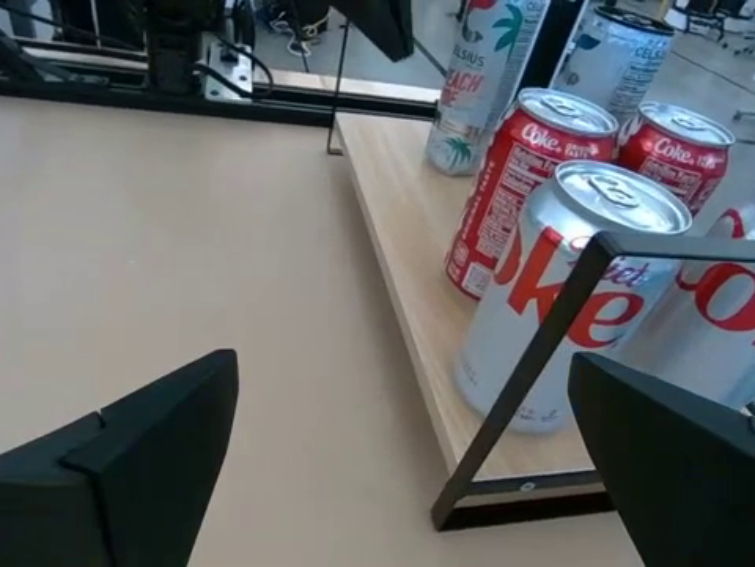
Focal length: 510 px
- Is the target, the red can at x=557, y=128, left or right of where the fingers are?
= right
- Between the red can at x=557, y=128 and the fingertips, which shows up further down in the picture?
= the fingertips
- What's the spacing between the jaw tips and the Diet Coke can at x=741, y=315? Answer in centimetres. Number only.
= 20.1
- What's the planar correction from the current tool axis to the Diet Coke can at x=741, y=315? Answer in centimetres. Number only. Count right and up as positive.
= 16.2, -3.7
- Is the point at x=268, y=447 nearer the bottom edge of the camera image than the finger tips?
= yes
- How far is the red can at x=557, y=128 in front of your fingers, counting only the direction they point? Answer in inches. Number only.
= 6.7
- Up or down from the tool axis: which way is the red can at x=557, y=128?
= up
